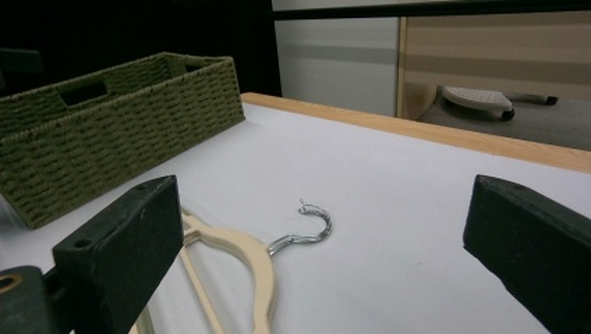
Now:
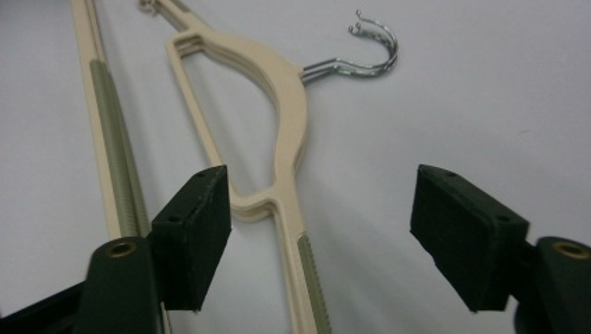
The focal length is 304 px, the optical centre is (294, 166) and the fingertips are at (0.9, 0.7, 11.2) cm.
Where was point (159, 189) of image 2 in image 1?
out of view
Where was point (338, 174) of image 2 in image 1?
[300, 317]
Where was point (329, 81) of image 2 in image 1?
[289, 249]
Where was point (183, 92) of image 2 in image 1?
[188, 273]
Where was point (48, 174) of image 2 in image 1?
out of view
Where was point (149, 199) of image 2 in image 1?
out of view
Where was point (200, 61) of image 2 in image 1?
[198, 248]
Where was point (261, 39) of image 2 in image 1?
[240, 226]
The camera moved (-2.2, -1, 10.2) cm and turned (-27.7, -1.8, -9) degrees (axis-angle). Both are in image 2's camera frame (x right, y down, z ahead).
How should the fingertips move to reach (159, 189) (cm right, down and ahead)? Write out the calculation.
Same point in image 1: out of view, so can't triangulate
Estimated depth ~ 17.4 cm
Right of the camera = (x - centre x) * depth / focal length = (159 - 294) * 17.4 / 304 = -7.7 cm
Down from the camera = (y - centre y) * depth / focal length = (189 - 166) * 17.4 / 304 = 1.3 cm
From the fingertips = (right, down, depth) - fingertips = (-7.7, 1.3, 17.4) - (0.9, 0.7, 11.2) = (-8.6, 0.6, 6.2) cm
Between the fingers? no
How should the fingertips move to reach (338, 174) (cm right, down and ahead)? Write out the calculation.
Same point in image 1: (300, 317)
Lens distortion: small
Without the rotation = (300, 317) rotated by (27.7, 1.8, 9) degrees = (298, 160)
Disparity in x = 298 - 338 = -40 px
Pixels from centre = 298 - 294 = 4 px
Depth = (focal length * move right - pixels from centre * move ahead) / disparity = (304 * (-2.2) - 4 * 10.2) / (-40) = (-668.8 - 40.8) / (-40) = -709.6 / (-40) = 17.7 cm
Right of the camera = (x - centre x) * depth / focal length = (338 - 294) * 17.7 / 304 = 2.6 cm
Down from the camera = (y - centre y) * depth / focal length = (174 - 166) * 17.7 / 304 = 0.5 cm
From the fingertips = (right, down, depth) - fingertips = (2.6, 0.5, 17.7) - (0.9, 0.7, 11.2) = (1.7, -0.2, 6.5) cm
Between the fingers? no
